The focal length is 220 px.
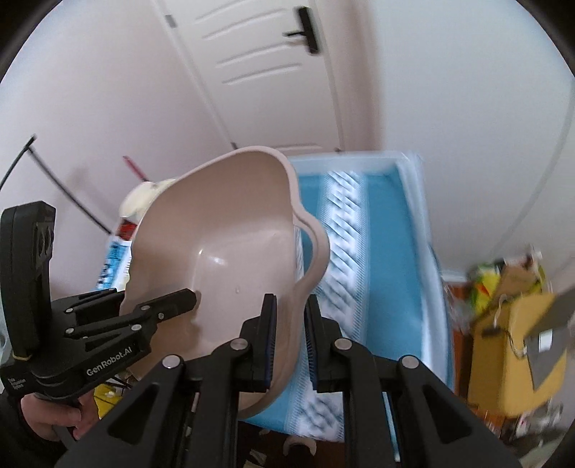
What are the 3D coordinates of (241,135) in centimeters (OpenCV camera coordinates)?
(-28.5, -68.9, 125.0)

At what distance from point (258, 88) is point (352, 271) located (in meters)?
1.11

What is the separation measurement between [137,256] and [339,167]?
305 millimetres

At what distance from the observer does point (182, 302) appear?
5.82 inches

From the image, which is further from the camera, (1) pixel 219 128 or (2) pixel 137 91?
(1) pixel 219 128

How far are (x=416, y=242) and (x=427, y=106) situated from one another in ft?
0.90

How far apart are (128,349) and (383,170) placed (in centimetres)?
36.5

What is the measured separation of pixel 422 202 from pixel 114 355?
11.50 inches

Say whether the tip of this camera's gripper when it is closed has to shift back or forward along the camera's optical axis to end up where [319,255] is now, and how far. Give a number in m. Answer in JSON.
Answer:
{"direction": "back", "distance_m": 0.048}

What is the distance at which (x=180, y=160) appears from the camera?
985 millimetres

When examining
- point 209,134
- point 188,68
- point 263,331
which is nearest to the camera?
point 263,331

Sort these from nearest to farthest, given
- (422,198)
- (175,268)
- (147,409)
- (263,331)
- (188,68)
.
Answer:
1. (147,409)
2. (263,331)
3. (175,268)
4. (422,198)
5. (188,68)

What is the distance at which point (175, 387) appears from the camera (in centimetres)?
5.0

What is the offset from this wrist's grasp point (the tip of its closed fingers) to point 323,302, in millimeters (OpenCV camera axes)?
(41, 29, 115)

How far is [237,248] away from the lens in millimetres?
159

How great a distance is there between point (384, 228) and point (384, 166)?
0.357 feet

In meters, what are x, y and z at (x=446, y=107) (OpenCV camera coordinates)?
(0.287, -0.248, 0.260)

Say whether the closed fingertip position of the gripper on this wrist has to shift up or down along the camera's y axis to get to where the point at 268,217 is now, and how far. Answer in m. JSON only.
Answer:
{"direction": "up", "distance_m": 0.055}

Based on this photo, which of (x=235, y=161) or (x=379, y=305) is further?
(x=379, y=305)

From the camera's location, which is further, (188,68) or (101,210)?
(188,68)

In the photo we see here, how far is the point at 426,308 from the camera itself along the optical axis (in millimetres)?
191

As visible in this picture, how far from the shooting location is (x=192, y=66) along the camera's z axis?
0.82 m

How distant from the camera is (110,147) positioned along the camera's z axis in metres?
0.60

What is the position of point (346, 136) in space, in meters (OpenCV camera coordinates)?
(0.329, -0.601, 1.093)

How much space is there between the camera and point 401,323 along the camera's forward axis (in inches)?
8.04

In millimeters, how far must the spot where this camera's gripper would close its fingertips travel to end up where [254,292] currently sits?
26

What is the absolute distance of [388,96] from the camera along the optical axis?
0.962ft
